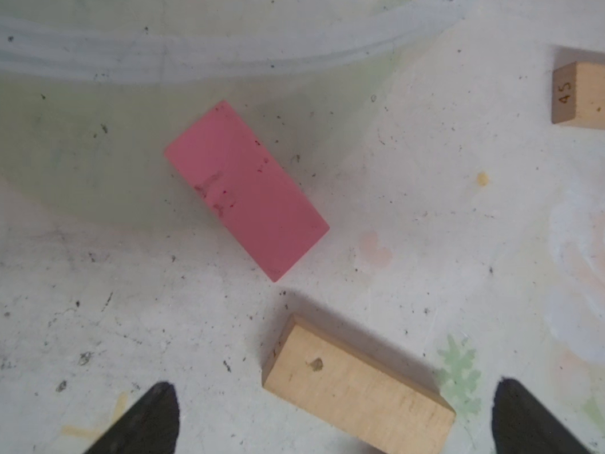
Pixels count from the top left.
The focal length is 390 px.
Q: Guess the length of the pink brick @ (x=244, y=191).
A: 6.0 cm
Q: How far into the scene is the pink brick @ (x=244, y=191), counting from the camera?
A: 14.1 cm
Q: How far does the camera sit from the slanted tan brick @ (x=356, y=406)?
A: 14.6 cm
